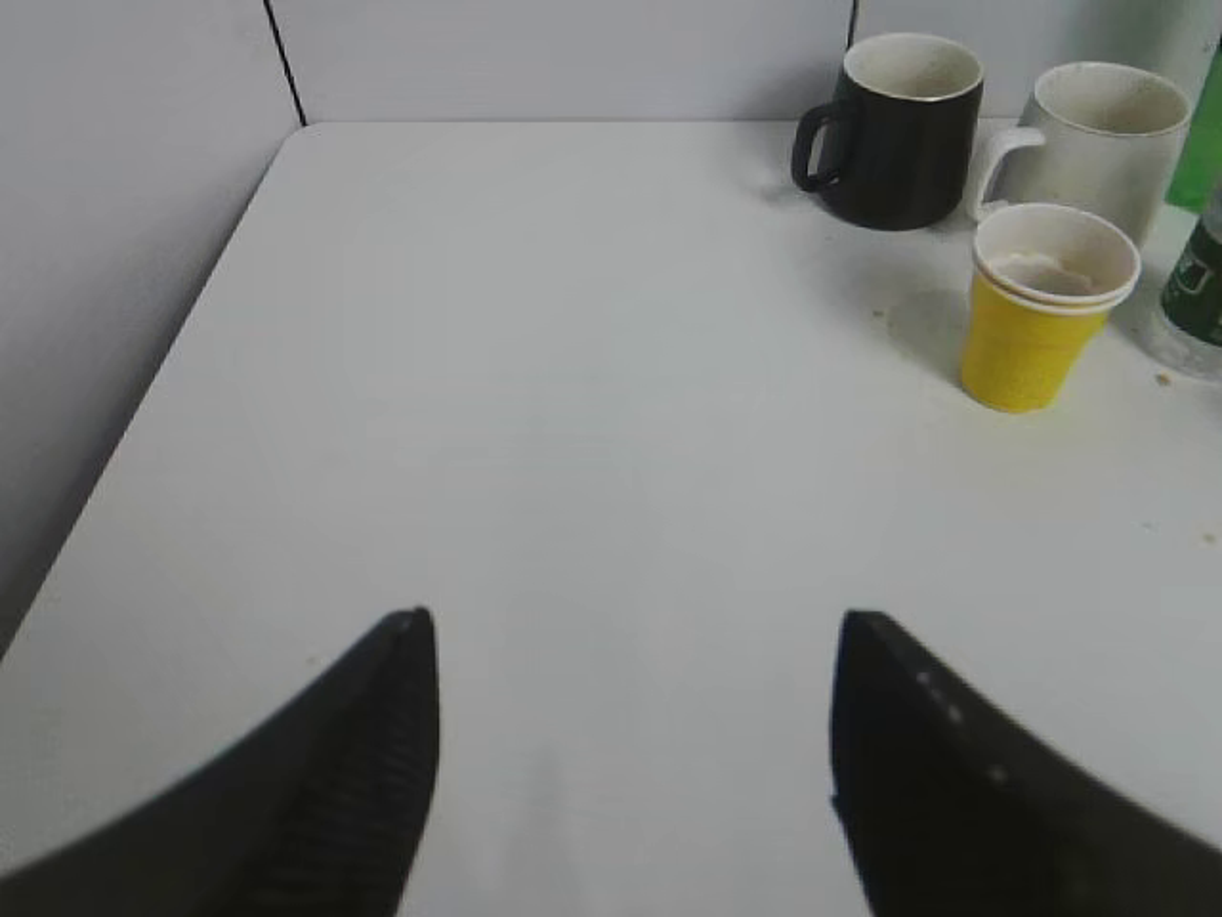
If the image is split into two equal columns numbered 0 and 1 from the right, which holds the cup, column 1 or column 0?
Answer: column 0
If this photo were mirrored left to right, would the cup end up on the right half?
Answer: no
